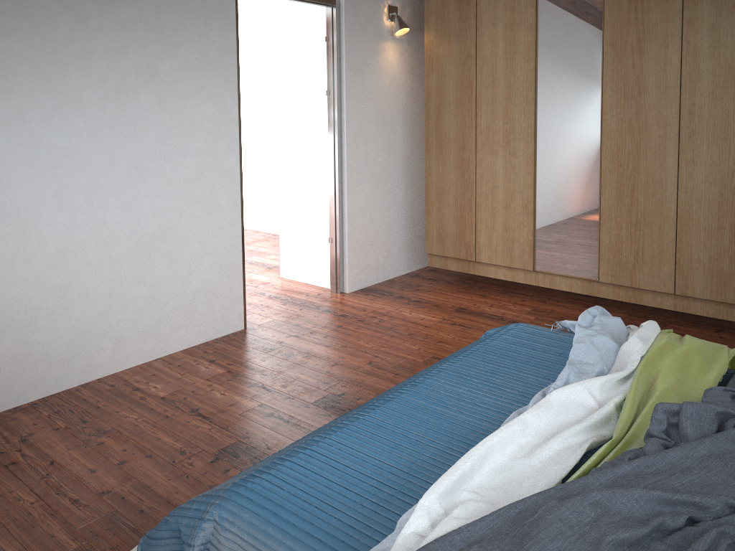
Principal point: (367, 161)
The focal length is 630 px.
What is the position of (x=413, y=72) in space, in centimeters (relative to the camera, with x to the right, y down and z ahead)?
(36, -72, 500)

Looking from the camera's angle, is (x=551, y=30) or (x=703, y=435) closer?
(x=703, y=435)

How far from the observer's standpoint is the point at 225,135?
11.9ft

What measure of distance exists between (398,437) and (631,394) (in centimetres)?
76

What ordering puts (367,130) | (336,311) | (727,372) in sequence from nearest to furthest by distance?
1. (727,372)
2. (336,311)
3. (367,130)

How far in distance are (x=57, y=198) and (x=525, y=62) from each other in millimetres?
2890

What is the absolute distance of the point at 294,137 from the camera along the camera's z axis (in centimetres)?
477

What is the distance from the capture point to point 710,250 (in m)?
3.50

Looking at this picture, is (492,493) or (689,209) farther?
(689,209)

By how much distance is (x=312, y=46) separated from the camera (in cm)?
458

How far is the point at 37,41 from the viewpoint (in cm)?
281

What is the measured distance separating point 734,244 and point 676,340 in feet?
4.10

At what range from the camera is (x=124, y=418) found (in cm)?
269

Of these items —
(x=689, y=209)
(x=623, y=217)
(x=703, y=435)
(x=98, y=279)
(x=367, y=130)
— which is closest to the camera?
(x=703, y=435)

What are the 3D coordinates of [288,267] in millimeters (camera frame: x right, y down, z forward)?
(-623, 833, 4918)

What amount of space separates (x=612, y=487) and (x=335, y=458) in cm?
76

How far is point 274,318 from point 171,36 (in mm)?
1839

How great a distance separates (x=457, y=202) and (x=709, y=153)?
1681 millimetres

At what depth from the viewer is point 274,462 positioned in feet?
5.94

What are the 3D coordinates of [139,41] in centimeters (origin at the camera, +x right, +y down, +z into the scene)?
(-116, -61, 319)

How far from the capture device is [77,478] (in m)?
2.25

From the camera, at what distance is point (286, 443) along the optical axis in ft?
8.13

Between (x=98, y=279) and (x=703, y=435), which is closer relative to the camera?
(x=703, y=435)
